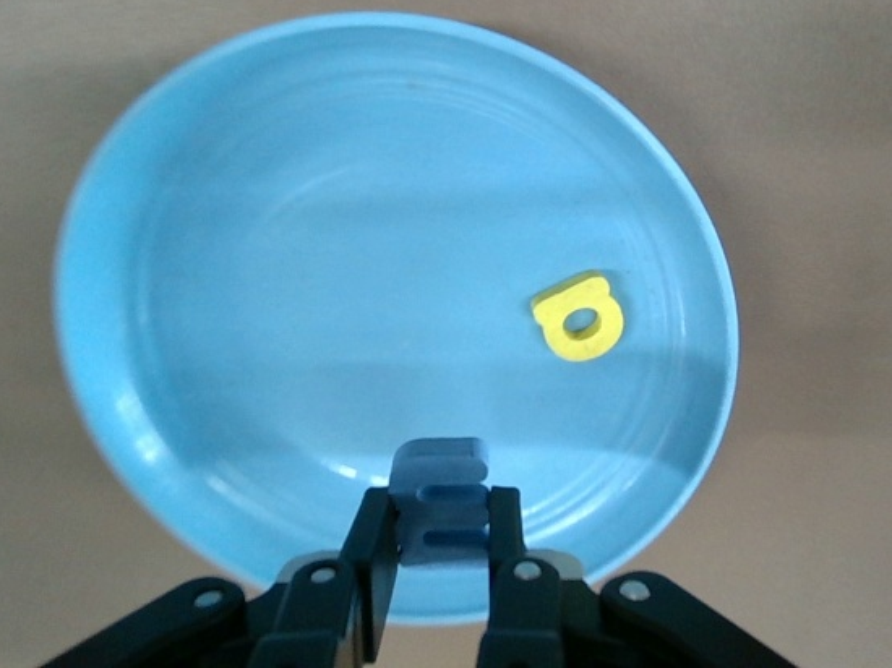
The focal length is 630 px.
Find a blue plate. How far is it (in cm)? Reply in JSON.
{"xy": [203, 295], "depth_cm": 19.9}
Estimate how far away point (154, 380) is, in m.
0.20
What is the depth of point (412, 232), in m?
0.19
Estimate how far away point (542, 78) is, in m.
0.16
